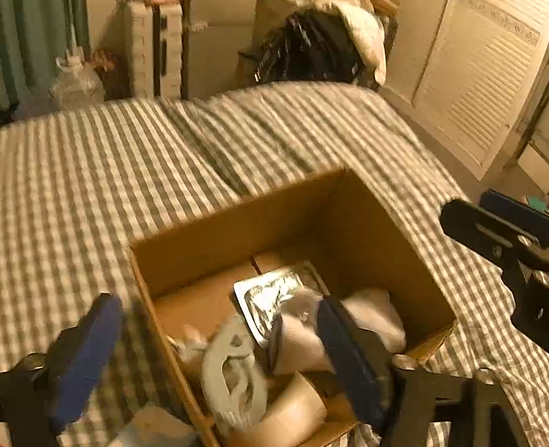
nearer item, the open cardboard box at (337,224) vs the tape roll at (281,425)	tape roll
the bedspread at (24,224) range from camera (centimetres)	28
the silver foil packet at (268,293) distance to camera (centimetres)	31
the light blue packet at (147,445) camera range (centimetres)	19
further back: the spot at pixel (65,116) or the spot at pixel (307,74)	spot at pixel (307,74)
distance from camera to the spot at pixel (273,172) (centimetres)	42
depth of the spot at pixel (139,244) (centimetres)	21
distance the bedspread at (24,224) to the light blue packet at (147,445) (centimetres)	28
